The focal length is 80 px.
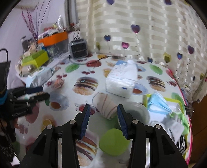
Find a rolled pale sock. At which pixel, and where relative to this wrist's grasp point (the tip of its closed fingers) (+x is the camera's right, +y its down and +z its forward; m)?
(106,107), offset (0.008, 0.011, 0.050)

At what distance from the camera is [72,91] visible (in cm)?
27.5

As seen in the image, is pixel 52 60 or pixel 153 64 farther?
pixel 52 60

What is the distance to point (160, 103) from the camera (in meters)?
0.178

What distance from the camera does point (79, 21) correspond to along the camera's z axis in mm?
388

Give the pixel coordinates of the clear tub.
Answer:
(137, 114)

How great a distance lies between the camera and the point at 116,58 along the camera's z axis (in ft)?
1.539

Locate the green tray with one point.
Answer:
(173,100)

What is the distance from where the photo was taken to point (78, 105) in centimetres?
23.1

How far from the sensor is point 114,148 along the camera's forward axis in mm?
98

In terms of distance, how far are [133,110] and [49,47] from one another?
29.18 inches

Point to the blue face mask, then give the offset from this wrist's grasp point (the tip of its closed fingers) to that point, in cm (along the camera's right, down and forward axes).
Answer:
(158, 103), offset (15.7, 1.1, 5.3)

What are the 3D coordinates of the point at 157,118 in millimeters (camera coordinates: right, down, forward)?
(160, 94, 180)

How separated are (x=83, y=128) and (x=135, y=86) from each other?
0.841 ft

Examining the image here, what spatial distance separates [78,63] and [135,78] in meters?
0.358

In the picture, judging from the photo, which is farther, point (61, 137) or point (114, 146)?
point (114, 146)

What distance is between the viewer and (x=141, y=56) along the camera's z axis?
480 millimetres

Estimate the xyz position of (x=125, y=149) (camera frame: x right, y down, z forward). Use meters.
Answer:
(0.037, 0.101, 0.095)

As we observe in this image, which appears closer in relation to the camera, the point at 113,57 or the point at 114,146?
the point at 114,146

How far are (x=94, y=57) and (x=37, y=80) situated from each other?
1.214 ft

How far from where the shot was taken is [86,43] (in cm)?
42.9
